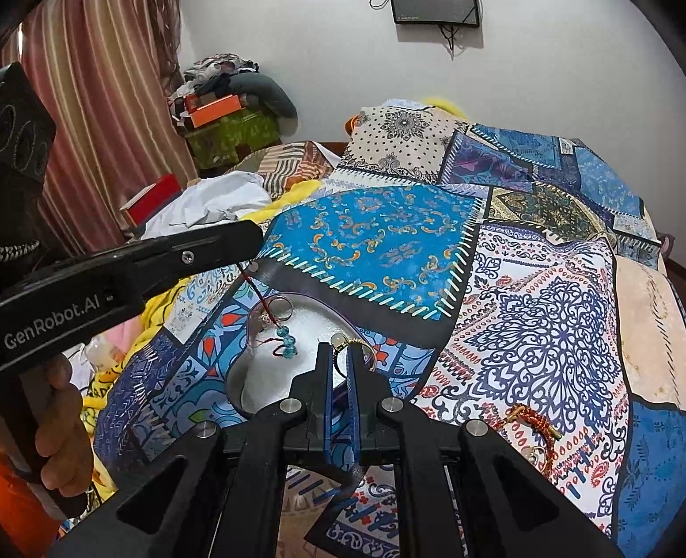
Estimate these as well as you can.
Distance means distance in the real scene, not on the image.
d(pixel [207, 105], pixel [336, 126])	76.6 cm
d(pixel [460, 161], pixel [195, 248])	57.8 cm
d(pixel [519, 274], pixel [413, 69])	134.3 cm
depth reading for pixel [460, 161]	51.6 cm
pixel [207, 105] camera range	111.3 cm
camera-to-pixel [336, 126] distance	146.6 cm
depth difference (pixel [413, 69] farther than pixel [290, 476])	91.7 cm
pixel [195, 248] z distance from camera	9.4 cm
